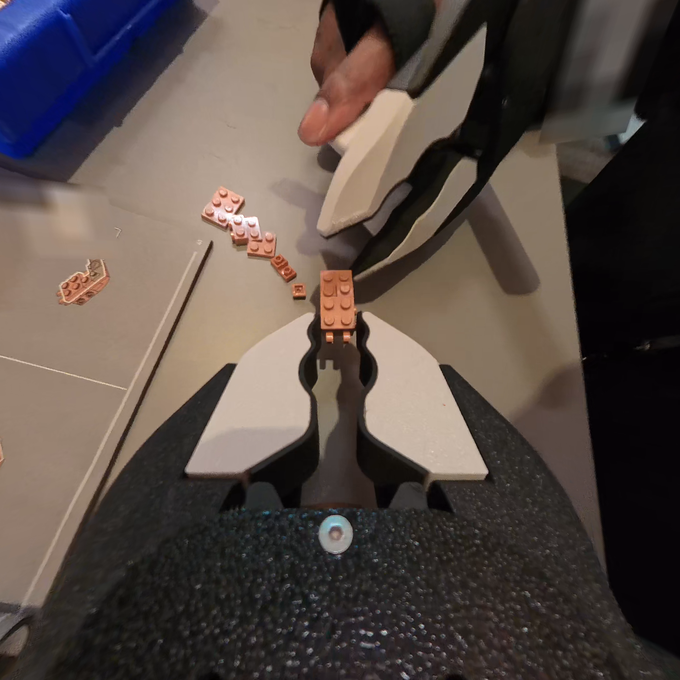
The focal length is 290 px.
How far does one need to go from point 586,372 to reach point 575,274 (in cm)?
8.3

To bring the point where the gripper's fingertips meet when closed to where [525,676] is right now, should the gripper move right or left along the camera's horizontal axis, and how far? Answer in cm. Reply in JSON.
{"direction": "right", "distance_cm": 2.4}

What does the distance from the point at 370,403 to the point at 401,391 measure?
0.036ft

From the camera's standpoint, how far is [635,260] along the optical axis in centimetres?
19.9

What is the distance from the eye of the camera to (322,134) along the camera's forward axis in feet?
0.388

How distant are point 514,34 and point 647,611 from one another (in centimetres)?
32.0

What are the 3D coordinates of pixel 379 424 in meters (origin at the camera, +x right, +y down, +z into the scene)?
(0.010, 0.022, 0.073)

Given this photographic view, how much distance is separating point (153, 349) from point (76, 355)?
0.109 feet

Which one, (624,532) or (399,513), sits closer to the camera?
(399,513)

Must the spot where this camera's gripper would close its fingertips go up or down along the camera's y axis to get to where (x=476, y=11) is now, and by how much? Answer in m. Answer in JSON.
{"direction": "up", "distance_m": 0.101}

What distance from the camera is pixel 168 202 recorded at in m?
0.171

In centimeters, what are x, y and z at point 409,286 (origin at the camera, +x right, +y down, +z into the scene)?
(4.7, -3.6, 19.4)

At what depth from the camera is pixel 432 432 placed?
0.072 metres

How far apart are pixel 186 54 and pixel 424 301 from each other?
0.787ft

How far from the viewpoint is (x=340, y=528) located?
0.167 feet

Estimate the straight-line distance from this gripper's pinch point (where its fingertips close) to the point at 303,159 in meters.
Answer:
0.131

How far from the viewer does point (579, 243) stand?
0.798 feet

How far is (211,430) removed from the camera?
7.2 cm

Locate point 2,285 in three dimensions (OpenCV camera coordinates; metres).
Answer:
(-0.165, -0.027, 0.139)

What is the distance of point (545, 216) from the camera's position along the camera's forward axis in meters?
0.240

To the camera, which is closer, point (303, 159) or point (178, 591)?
point (178, 591)

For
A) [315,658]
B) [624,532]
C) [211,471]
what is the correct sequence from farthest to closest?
[624,532]
[211,471]
[315,658]

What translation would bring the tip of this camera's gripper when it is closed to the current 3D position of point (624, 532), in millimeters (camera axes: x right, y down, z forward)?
(183, 134, 40)

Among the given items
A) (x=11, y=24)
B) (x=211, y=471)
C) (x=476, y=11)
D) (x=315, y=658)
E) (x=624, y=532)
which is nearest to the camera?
(x=315, y=658)

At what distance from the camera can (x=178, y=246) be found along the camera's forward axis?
16.3cm

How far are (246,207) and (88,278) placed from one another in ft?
0.311

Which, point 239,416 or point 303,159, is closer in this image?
point 239,416
